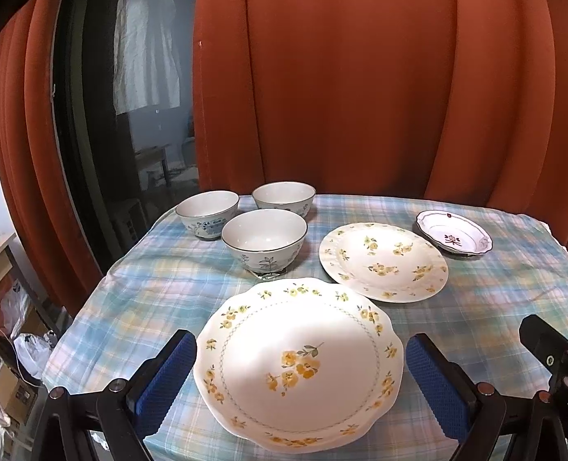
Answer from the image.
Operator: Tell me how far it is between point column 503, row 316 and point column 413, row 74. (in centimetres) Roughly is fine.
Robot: Estimated: 52 centimetres.
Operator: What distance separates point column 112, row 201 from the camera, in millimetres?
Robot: It's about 1183 millimetres away.
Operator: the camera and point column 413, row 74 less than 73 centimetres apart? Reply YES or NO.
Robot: YES.
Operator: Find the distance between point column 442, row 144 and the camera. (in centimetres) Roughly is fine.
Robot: Depth: 50 centimetres.
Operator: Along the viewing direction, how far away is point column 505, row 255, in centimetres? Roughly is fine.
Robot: 40 centimetres or so.
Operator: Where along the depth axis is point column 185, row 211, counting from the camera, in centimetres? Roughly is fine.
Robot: I'd estimate 48 centimetres.
